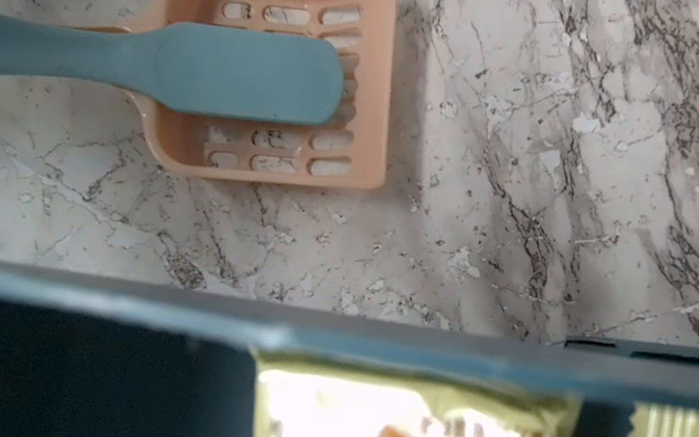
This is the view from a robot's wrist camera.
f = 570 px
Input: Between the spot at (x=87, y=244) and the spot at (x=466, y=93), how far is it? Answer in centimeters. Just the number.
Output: 17.6
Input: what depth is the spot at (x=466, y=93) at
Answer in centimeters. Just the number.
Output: 26.0
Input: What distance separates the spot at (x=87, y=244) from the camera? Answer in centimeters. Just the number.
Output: 26.7
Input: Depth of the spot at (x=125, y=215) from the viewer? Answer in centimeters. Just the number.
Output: 26.8
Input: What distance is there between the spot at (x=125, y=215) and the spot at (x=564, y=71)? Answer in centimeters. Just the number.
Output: 20.4
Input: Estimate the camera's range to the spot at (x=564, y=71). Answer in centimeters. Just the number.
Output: 25.7
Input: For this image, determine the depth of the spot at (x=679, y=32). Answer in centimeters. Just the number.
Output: 25.4
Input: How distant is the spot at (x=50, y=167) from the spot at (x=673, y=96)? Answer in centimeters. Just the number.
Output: 27.9
